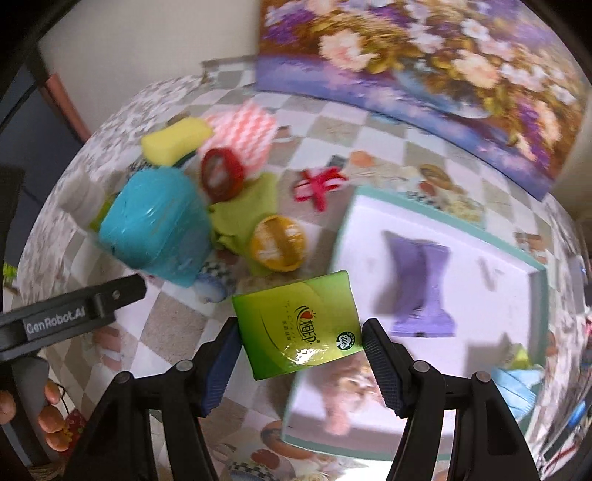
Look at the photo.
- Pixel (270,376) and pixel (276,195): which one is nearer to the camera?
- Pixel (270,376).
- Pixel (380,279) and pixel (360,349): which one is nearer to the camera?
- Pixel (360,349).
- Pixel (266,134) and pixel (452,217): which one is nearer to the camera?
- Pixel (452,217).
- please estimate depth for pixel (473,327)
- About 17.7 cm.
